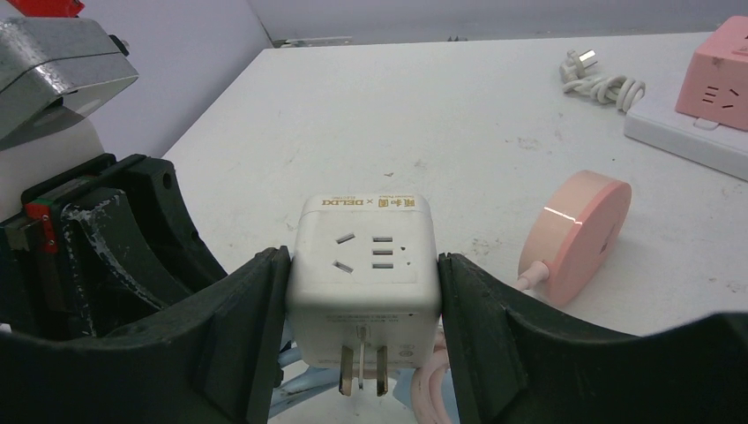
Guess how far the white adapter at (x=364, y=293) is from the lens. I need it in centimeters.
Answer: Somewhere near 13 cm.
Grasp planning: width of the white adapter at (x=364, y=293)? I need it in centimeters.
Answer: Around 5 cm, I'd say.
